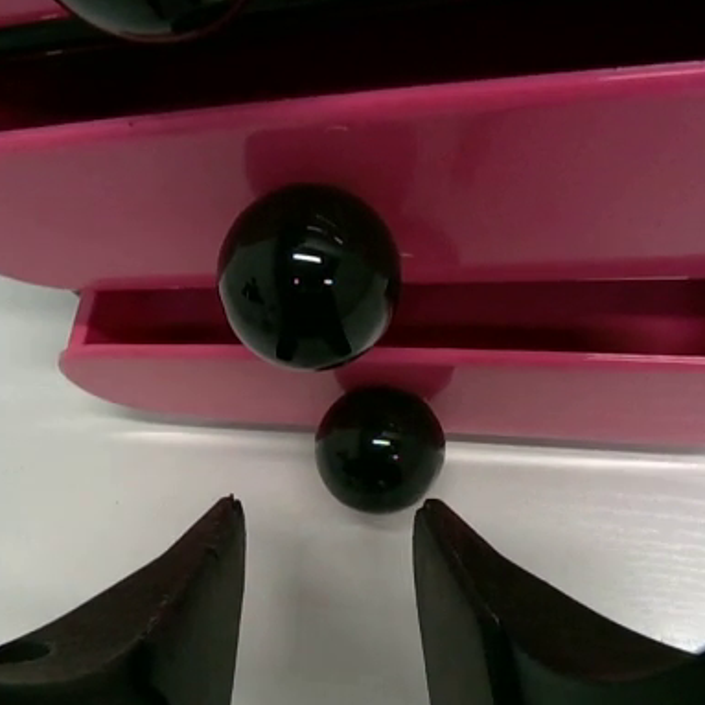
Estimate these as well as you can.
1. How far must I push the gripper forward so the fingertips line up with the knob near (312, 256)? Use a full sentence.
For the fingertips to be even with the knob near (312, 256), the arm must advance 0.8 cm.
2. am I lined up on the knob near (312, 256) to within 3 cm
No
